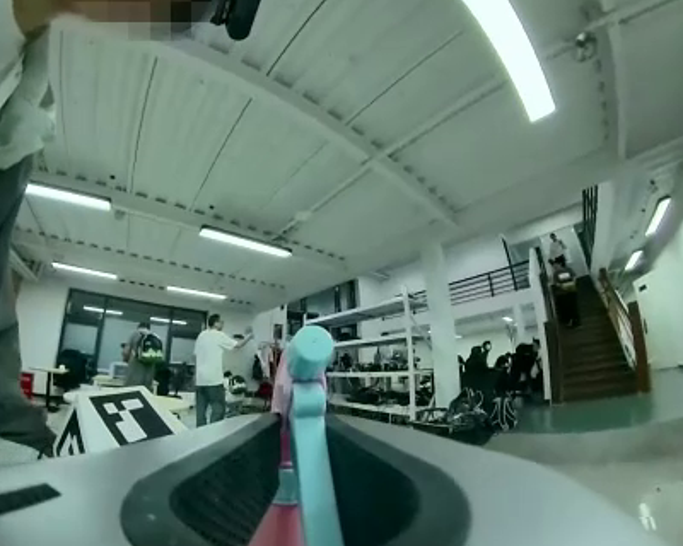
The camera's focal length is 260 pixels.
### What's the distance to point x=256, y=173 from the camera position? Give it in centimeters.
226.6 cm

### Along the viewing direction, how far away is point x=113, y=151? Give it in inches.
66.1 in

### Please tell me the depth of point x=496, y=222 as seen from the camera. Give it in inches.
108.9 in

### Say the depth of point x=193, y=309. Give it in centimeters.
465.6 cm

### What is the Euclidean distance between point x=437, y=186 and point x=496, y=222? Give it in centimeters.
81.2 cm

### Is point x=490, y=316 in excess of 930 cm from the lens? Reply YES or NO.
NO

